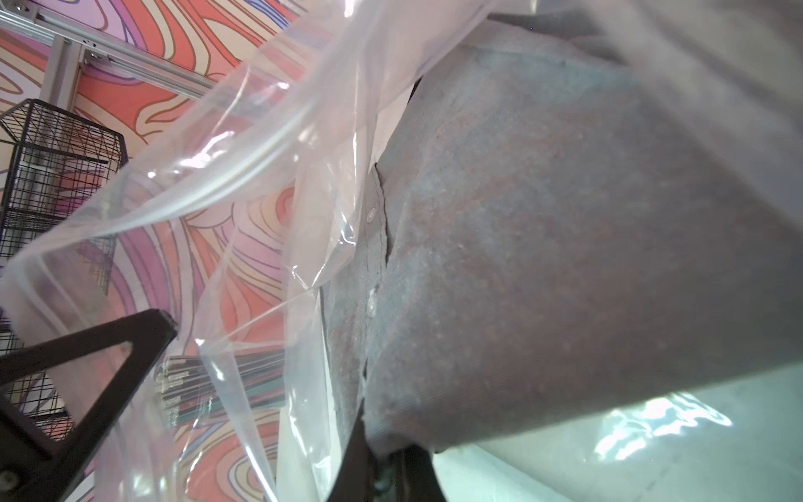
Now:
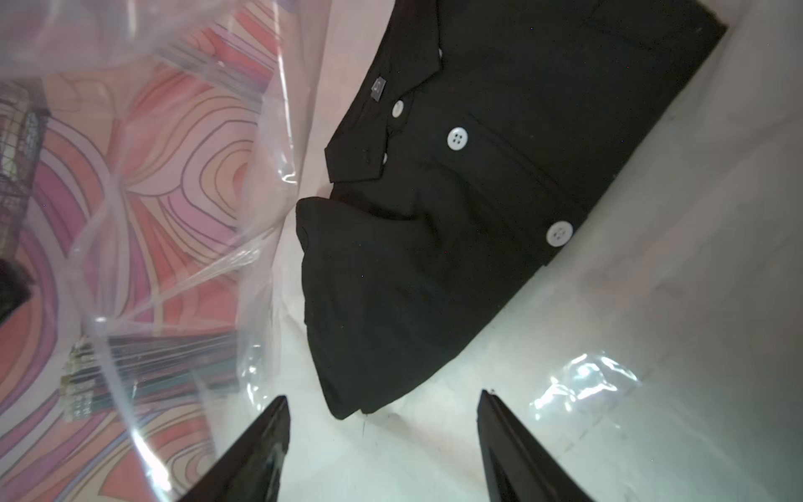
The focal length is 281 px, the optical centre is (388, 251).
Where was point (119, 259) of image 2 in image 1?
[184, 286]
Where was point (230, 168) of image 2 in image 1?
[273, 196]
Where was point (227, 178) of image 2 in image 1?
[270, 205]
